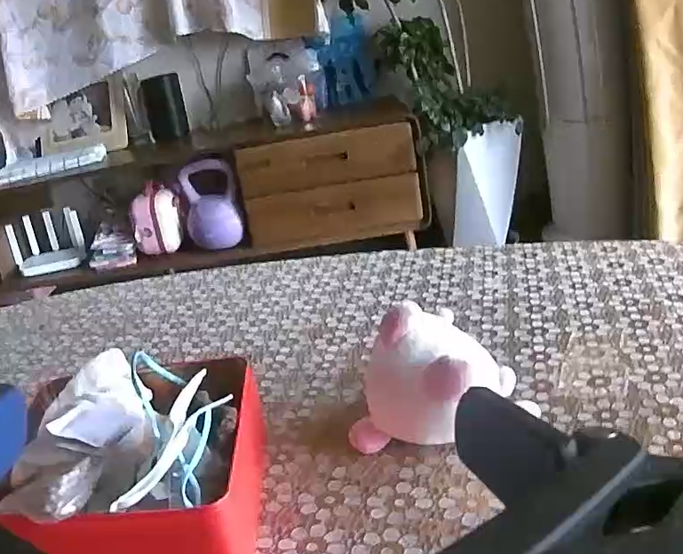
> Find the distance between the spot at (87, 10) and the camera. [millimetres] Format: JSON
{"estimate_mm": 1835}
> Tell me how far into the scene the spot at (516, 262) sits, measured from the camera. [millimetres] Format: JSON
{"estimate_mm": 752}
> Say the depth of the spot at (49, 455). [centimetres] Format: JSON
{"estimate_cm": 40.5}
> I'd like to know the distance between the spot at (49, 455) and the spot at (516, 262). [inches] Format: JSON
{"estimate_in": 21.5}
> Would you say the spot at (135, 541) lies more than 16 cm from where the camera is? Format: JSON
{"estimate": true}
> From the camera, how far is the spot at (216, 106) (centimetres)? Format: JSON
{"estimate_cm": 208.2}
